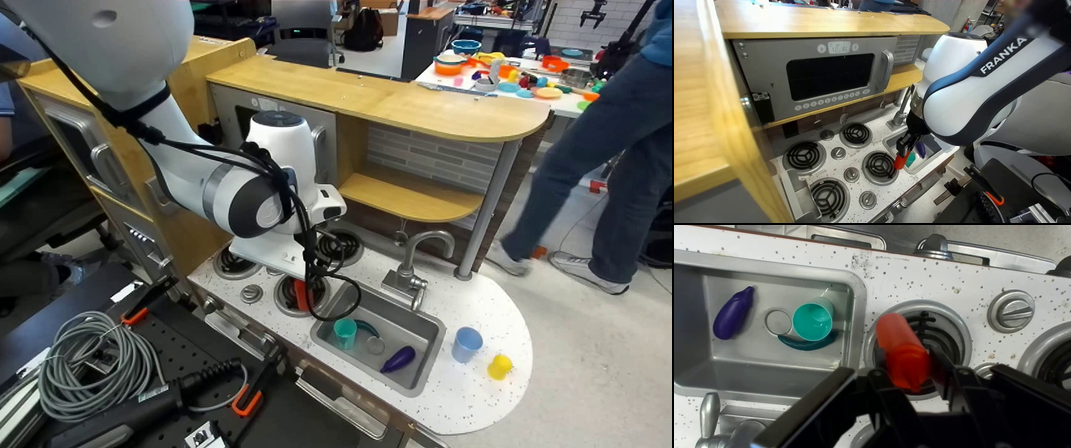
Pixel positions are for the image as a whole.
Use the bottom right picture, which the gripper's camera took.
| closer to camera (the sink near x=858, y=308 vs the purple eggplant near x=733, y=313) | sink |
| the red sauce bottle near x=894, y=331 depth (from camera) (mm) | 181 |
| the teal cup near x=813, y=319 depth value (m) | 0.29 |
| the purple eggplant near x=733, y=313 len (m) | 0.08 |
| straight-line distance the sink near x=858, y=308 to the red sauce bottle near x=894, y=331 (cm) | 10 |
